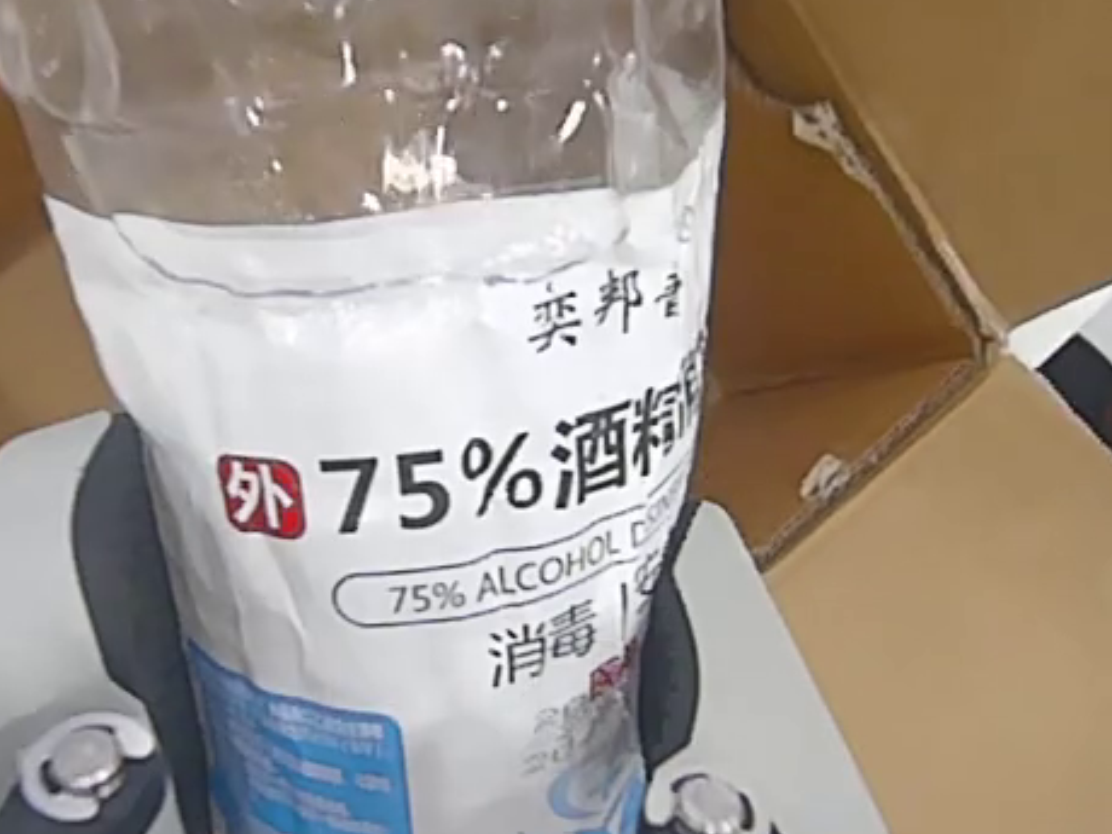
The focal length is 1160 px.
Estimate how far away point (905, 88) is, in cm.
32.2
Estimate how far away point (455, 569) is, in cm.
10.4
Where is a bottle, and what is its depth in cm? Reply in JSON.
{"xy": [354, 30], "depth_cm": 8.3}
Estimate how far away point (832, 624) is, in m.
0.318
